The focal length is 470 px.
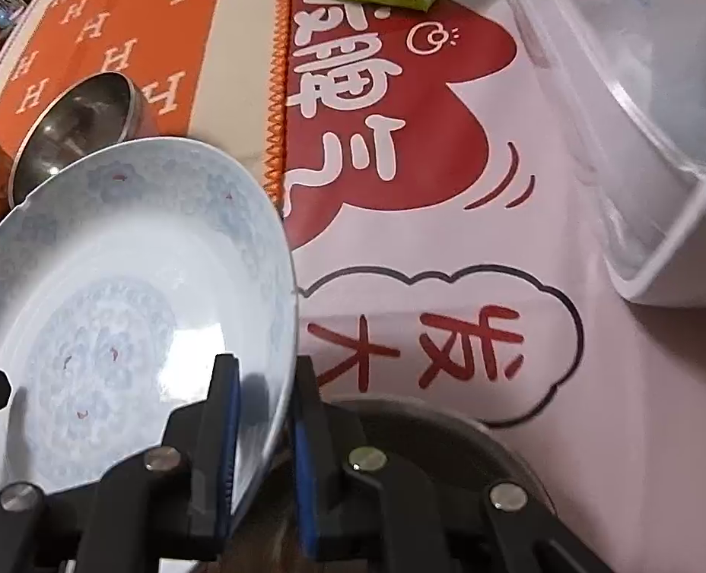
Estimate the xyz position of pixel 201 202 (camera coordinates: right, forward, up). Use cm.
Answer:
(-5.0, 14.7, 2.8)

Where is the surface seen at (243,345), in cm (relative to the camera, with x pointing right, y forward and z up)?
(-3.1, 13.0, -1.7)

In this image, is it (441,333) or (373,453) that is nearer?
(373,453)

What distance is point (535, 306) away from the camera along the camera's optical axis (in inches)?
8.23

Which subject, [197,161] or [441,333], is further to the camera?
[441,333]

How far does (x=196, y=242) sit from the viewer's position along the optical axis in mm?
149

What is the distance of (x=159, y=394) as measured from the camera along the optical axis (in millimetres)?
134

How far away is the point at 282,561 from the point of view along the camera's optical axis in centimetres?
18.7

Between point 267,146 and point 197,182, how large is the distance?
147 millimetres

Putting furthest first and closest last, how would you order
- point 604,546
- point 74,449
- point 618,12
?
point 604,546 > point 74,449 > point 618,12

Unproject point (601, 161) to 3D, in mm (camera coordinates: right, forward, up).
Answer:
(90, 144, 41)

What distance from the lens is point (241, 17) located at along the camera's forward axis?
1.130 ft

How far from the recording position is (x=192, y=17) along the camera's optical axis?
0.368 meters

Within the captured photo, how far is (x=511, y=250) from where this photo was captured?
0.726 ft

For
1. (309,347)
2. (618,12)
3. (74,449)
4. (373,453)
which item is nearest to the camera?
(373,453)

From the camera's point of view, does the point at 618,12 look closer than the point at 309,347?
Yes

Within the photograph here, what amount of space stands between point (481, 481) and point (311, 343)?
4.44 inches

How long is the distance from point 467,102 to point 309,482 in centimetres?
24.0

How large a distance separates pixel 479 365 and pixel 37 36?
0.714m

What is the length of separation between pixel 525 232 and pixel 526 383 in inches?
2.89

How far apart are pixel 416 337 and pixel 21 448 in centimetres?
17.9

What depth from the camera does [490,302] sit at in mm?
216

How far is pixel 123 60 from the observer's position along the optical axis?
14.88 inches
